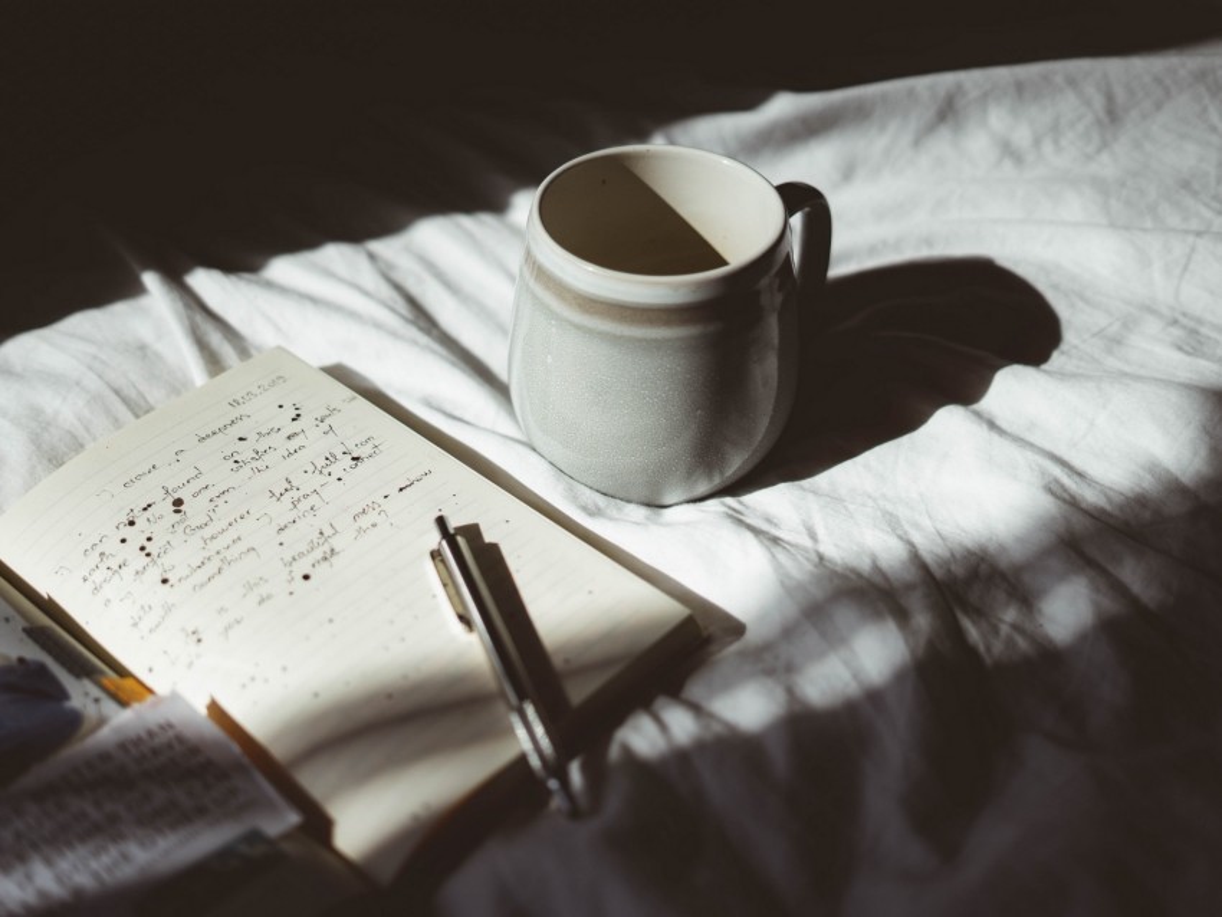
required jaw opening for the white ceramic mug: 9.4 cm
required jaw opening for the pen clip: 0.4 cm
width (the black pen): 0.9 cm
the white ceramic mug @ (x=659, y=318) to the mug rim @ (x=650, y=282) dist: 1.2 cm
depth to the black pen: 38.8 cm
the mug handle distance to camera: 45.6 cm
depth at the white ceramic mug: 39.9 cm
